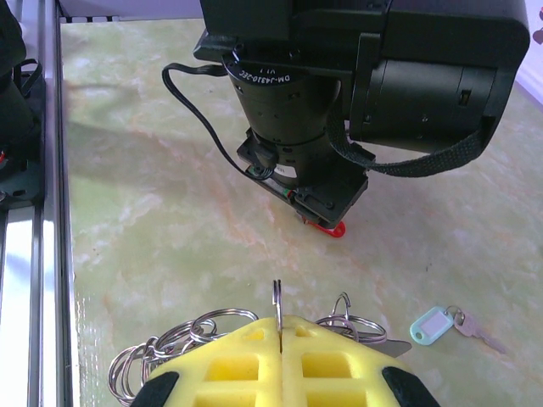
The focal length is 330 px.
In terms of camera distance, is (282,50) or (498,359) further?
(498,359)

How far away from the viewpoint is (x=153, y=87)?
0.436 metres

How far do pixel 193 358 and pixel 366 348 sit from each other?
37 millimetres

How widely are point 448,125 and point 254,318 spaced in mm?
220

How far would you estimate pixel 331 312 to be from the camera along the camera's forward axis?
305 millimetres

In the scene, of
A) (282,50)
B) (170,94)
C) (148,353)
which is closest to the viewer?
(282,50)

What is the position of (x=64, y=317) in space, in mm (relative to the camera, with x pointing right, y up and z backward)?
(-172, -93, -269)

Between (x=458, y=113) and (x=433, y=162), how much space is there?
24mm

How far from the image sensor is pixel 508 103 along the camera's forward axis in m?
0.548

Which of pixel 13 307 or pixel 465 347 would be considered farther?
pixel 465 347

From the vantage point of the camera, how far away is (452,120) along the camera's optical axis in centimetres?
13.5

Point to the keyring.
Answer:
[277,295]

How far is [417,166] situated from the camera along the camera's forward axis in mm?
153

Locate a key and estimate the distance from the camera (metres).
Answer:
(433, 325), 0.308 metres

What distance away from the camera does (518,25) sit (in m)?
0.114

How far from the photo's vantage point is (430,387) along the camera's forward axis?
0.281m

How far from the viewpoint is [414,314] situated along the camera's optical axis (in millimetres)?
316

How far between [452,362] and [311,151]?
242 mm

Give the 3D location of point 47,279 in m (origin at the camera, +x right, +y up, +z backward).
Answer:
(-0.197, -0.065, -0.283)
